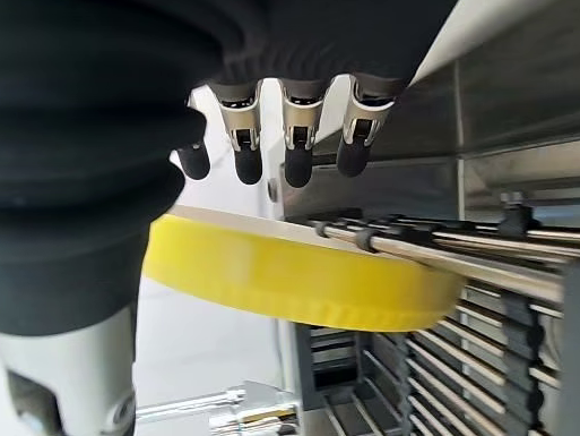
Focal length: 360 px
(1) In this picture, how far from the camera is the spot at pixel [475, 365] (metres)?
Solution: 0.20
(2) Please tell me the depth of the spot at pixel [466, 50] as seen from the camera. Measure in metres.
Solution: 0.14
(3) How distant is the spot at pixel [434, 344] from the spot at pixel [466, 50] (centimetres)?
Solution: 19
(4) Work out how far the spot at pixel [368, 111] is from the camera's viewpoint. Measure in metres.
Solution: 0.14
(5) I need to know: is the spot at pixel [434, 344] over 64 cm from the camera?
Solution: No
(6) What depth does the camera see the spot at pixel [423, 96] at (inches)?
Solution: 8
